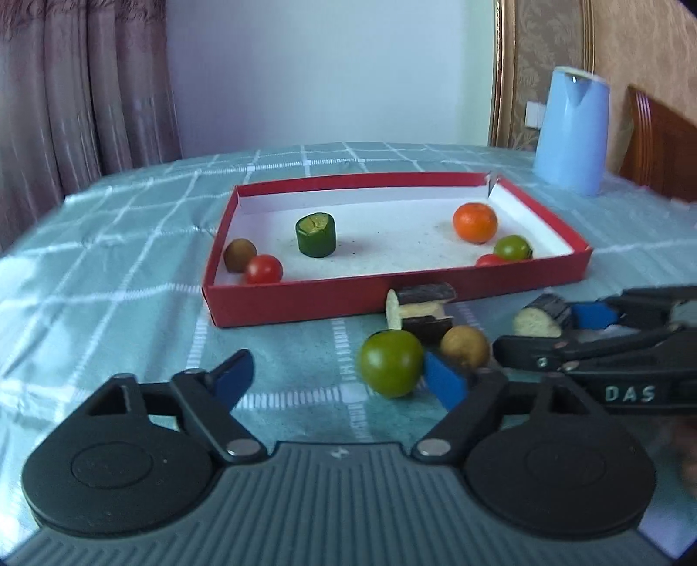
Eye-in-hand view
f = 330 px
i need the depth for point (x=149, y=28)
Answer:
82.3 centimetres
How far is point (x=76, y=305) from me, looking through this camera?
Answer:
21.6 centimetres
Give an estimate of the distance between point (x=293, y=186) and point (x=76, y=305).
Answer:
25.5 centimetres
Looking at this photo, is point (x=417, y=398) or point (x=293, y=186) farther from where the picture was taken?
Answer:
point (x=293, y=186)
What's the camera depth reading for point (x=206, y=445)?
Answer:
6.4 centimetres
